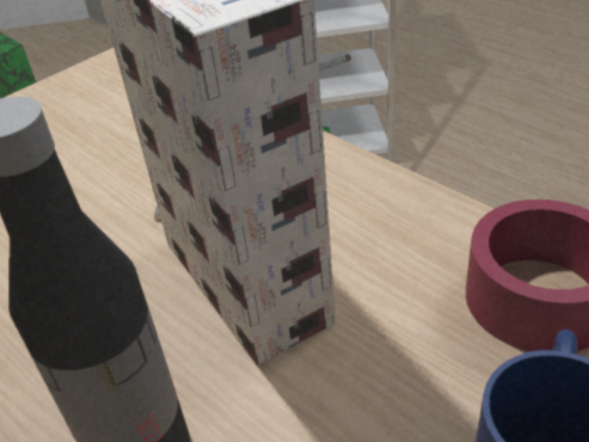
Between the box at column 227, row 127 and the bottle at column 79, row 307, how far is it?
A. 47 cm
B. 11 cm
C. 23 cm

B

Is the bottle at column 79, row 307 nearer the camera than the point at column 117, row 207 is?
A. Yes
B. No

A

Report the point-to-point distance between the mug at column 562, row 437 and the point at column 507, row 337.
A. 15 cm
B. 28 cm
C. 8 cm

C

